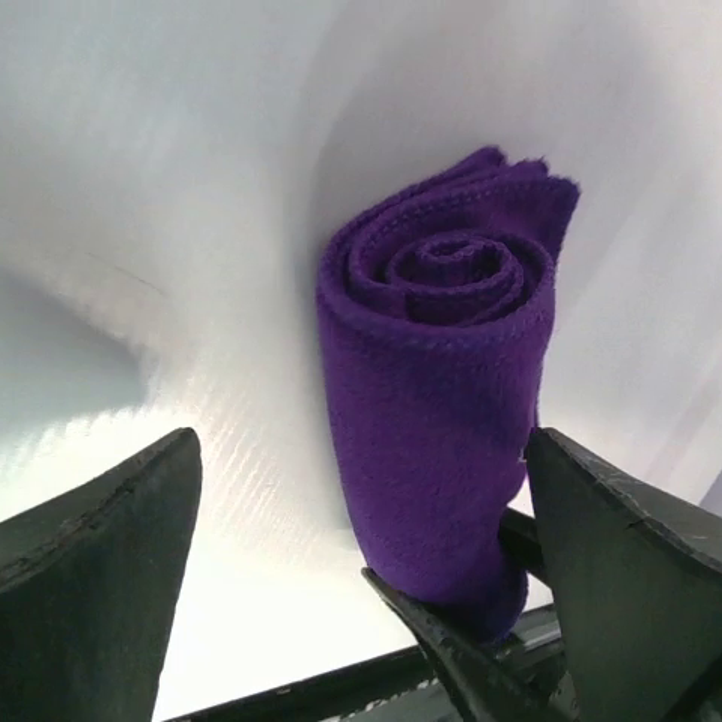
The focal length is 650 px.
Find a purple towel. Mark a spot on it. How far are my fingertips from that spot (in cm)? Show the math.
Where the fingertips would meet: at (363, 440), depth: about 14.9 cm
Purple towel: at (435, 269), depth: about 15.8 cm
Forward = object depth - fingertip depth = 15.8 - 14.9 = 0.9 cm
Right of the fingertips: about 1.8 cm
Down from the fingertips: about -4.1 cm
Total distance = sqrt(forward^2 + right^2 + down^2) = sqrt(0.9^2 + 1.8^2 + (-4.1)^2) = 4.6 cm
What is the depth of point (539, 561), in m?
0.21
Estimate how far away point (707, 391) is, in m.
0.52
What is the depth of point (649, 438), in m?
0.46
